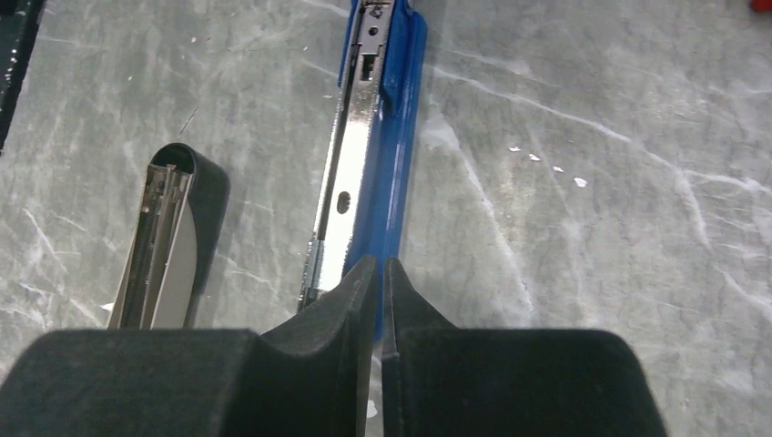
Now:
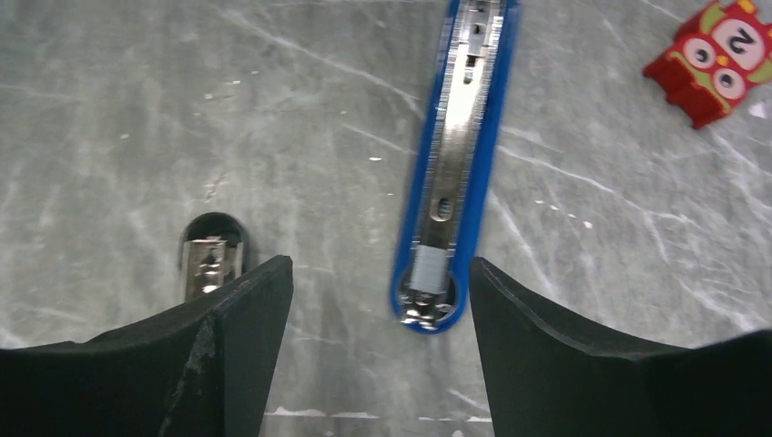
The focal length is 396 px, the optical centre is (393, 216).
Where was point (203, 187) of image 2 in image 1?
[178, 122]
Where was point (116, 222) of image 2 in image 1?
[115, 151]
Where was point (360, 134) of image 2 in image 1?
[318, 70]
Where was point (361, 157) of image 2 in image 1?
[316, 94]
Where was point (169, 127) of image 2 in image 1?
[161, 69]
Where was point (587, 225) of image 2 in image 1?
[580, 183]
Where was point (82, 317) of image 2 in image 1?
[84, 227]
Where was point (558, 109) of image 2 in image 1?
[561, 31]
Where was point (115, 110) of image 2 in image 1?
[126, 56]
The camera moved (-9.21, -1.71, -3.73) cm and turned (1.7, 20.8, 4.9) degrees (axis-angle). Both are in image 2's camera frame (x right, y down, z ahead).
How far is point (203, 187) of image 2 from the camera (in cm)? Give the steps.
Same point in image 1: (178, 122)
Lens distortion: small
With the camera's turn undone = (178, 122) rotated by (-1.7, -20.8, -4.9) degrees = (-75, 136)
Parallax in x = -75 - 203 = -278 px
Pixels from centre = -75 - 393 = -468 px
Depth = (focal length × move right - pixels from centre × move ahead) / parallax = (396 × (-9.21) - (-468) × (-3.73)) / (-278) = (-3647.16 - 1745.64) / (-278) = -5392.8 / (-278) = 19.4 cm
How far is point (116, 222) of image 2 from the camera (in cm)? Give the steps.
Same point in image 1: (115, 151)
Lens distortion: small
With the camera's turn undone = (115, 151) rotated by (-1.7, -20.8, -4.9) degrees = (-196, 179)
Parallax in x = -196 - 116 = -312 px
Pixels from centre = -196 - 393 = -589 px
Depth = (focal length × move right - pixels from centre × move ahead) / parallax = (396 × (-9.21) - (-589) × (-3.73)) / (-312) = (-3647.16 - 2196.97) / (-312) = -5844.13 / (-312) = 18.7 cm
